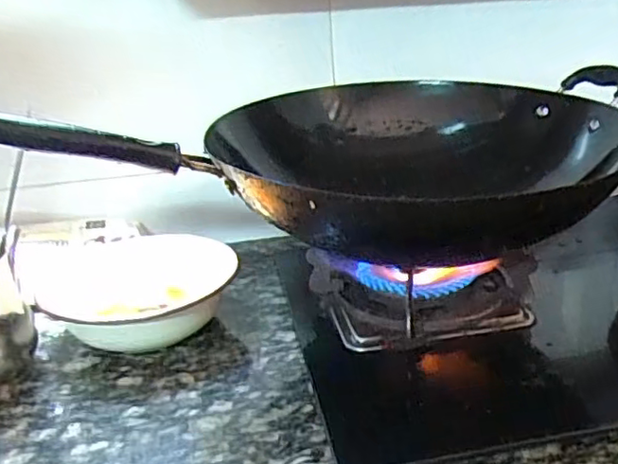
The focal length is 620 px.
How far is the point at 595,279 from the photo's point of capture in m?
0.98

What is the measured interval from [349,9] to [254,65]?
0.510 ft

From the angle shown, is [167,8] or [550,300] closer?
[167,8]

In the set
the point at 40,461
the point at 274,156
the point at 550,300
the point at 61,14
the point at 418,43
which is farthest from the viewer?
the point at 550,300

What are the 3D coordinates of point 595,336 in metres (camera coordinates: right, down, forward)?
(0.475, 0.173, 1.019)

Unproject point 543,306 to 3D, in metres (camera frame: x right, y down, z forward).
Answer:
(0.385, 0.122, 1.010)

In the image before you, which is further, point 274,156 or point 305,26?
point 305,26

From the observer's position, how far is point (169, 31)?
0.79 m

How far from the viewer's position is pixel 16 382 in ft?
1.86

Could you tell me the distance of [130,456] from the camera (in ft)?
1.55

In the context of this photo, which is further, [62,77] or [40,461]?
[62,77]

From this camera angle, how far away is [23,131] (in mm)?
473

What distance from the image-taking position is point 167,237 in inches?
28.40

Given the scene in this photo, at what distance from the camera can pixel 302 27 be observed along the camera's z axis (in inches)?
31.02

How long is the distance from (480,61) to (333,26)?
23.0cm

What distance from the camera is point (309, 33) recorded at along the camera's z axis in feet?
2.62

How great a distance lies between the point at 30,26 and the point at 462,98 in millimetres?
522

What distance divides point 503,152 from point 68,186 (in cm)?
53.3

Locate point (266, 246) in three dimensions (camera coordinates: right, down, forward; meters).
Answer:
(-0.056, 0.019, 0.828)

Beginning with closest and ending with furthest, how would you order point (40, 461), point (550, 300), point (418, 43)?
1. point (40, 461)
2. point (418, 43)
3. point (550, 300)

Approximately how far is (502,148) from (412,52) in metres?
0.24

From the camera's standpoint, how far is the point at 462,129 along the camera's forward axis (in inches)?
26.61

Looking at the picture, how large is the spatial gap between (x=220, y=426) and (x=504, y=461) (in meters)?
0.22
